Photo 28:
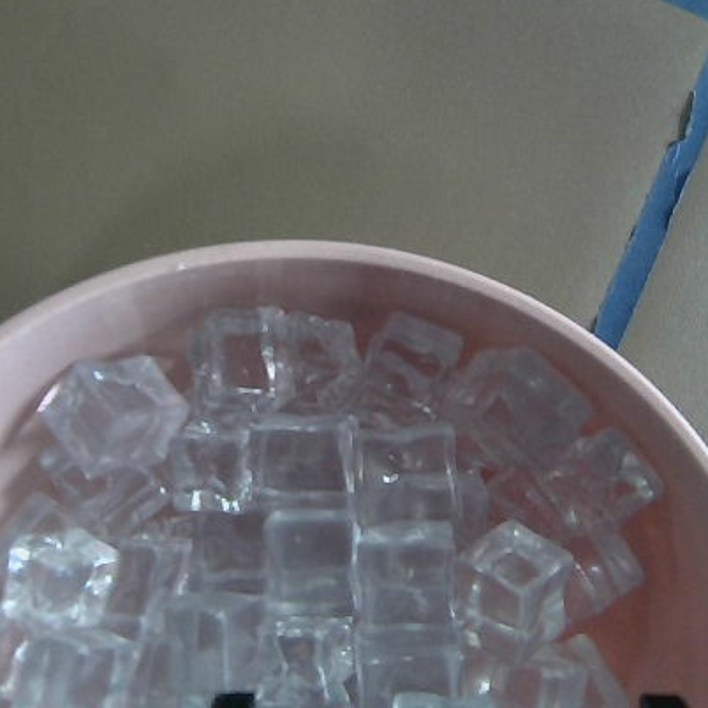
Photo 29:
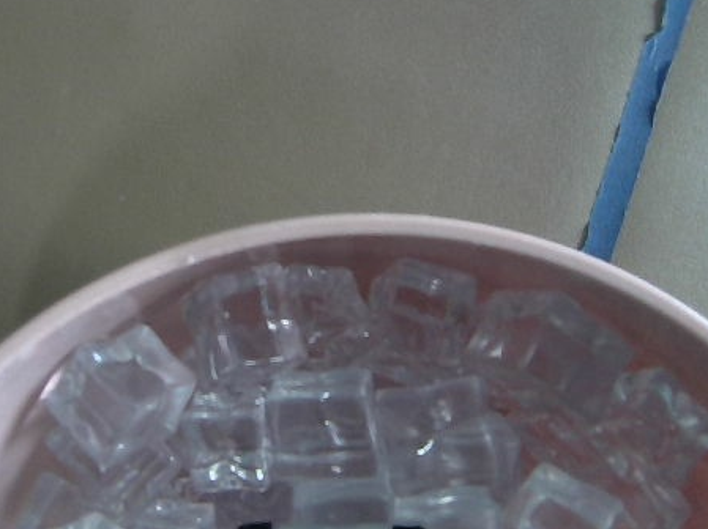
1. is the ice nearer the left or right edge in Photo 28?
left
